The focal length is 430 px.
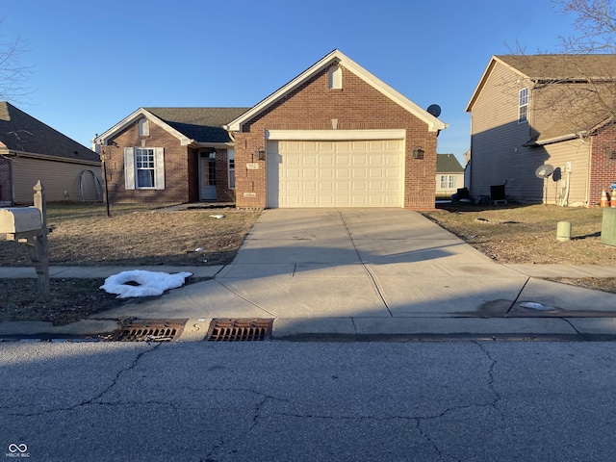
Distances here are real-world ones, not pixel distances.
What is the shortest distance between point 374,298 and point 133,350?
3376 mm

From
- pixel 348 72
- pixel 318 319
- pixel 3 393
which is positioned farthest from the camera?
pixel 348 72

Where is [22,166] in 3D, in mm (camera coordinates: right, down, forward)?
(-15113, -3390, 22641)

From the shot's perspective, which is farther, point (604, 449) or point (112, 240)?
point (112, 240)

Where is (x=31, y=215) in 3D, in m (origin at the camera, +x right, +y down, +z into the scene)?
(-3.63, -0.21, 5.61)

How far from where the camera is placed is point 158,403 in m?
3.46

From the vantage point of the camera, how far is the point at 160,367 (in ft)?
13.7

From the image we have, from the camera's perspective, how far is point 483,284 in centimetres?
706

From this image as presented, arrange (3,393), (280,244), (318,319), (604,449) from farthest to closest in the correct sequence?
(280,244), (318,319), (3,393), (604,449)

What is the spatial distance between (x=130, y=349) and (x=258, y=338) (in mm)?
1396

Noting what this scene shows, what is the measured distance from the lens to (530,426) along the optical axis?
311 centimetres

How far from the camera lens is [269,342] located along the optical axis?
4.88 m

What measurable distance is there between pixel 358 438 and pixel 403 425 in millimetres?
382

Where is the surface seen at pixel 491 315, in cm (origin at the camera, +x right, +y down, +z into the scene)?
(242, 111, 565)

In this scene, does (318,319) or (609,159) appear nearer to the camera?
(318,319)

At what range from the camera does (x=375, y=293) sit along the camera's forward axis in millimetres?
6637

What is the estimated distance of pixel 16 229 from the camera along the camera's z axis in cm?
527

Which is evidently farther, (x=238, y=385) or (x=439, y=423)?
(x=238, y=385)

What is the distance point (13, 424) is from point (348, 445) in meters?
2.43

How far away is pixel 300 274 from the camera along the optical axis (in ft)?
25.4

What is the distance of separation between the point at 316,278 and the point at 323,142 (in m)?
9.59

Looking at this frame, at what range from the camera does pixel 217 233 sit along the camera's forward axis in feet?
38.3

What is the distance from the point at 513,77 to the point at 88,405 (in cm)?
2380
